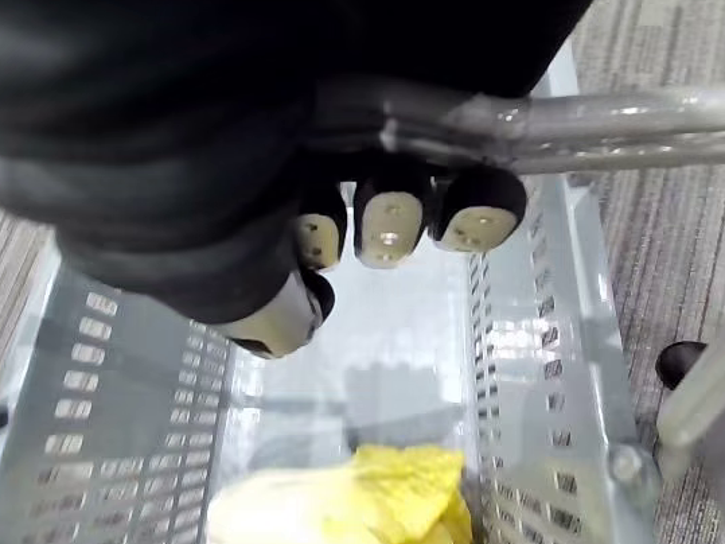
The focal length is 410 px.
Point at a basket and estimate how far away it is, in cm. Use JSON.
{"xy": [394, 370], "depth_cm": 34.3}
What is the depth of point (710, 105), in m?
0.065
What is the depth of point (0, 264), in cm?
81.1
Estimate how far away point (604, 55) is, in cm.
51.9
